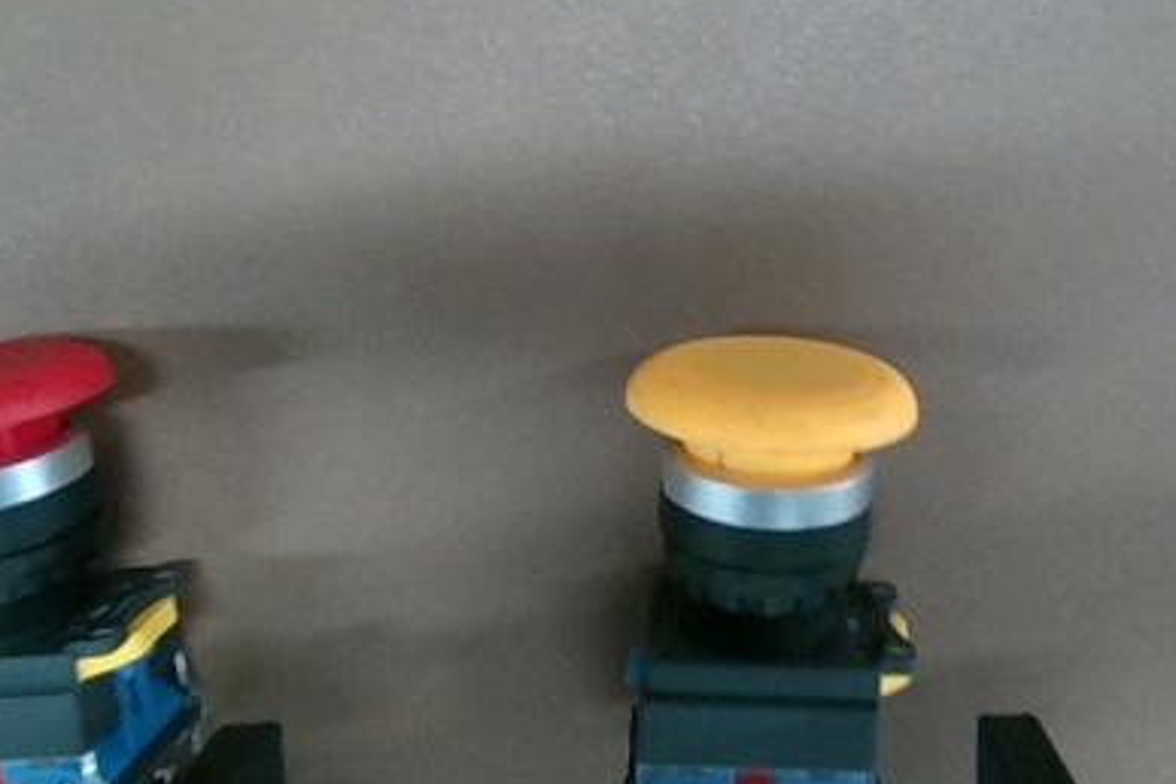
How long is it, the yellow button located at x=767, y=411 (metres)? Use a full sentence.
The span of the yellow button located at x=767, y=411 along its longest direction is 0.040 metres.
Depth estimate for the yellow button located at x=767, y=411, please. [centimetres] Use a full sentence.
Looking through the camera, the yellow button located at x=767, y=411 is about 15.7 centimetres away.
